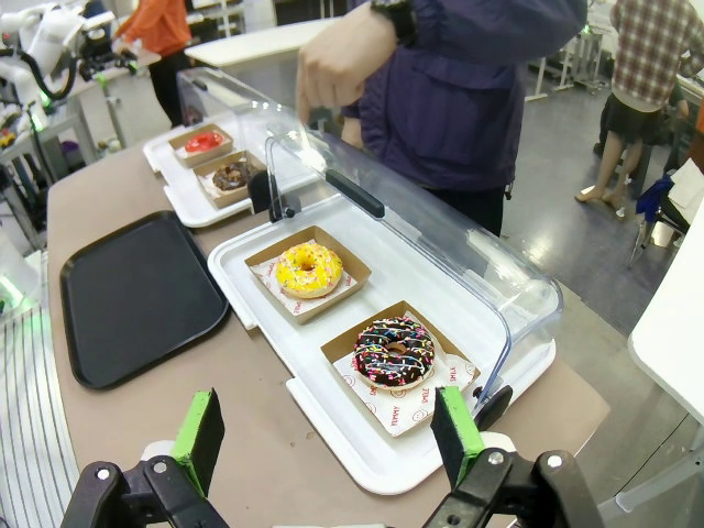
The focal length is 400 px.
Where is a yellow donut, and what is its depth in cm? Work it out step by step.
Pixel: (309, 268)
Edges: (276, 270), (341, 270)
Span in pixels = 341 - 276 = 65 px
Actual span: about 9.1 cm
Depth = focal length * actual span / span in pixels = 400 * 9.1 / 65 = 56.0 cm
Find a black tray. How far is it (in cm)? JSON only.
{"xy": [140, 294], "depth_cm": 57.2}
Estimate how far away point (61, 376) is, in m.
0.459
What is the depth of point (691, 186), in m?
1.407
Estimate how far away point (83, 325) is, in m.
0.528
